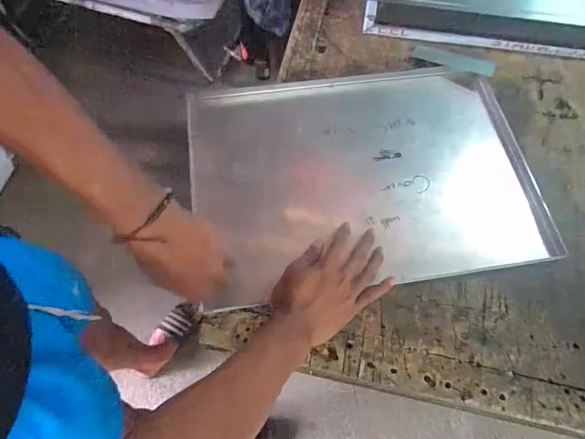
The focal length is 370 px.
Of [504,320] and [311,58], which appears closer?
[504,320]

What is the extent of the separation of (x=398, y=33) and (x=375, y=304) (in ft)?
1.635

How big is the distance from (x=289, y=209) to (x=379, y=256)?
14.3 centimetres

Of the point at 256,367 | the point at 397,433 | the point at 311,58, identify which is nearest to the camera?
the point at 256,367

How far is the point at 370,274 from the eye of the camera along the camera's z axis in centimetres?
48.0

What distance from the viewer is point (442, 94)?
0.623 meters

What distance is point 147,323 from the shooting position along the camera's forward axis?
1182 mm

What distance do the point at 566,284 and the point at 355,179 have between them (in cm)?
31.6

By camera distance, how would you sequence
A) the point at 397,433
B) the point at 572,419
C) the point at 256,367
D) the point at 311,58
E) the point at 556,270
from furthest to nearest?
1. the point at 397,433
2. the point at 311,58
3. the point at 556,270
4. the point at 572,419
5. the point at 256,367

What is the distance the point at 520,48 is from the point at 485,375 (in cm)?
56.4

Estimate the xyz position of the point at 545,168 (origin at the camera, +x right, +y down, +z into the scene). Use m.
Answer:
(0.399, -0.081, 0.580)

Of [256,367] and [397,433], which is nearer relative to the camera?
[256,367]

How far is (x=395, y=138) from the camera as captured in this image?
584 millimetres

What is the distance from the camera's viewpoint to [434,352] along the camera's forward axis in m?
0.462

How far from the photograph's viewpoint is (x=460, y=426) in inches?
44.88

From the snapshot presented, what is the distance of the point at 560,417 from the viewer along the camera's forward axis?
1.423 ft

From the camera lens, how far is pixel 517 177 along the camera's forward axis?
1.803 ft

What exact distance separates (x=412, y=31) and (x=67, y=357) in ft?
2.531

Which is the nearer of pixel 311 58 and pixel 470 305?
pixel 470 305

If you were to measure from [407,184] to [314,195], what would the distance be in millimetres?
141

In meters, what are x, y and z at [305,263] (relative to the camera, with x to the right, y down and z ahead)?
(0.016, 0.055, 0.466)

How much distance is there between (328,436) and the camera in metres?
1.116

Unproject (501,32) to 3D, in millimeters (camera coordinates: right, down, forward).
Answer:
(375, -335, 660)
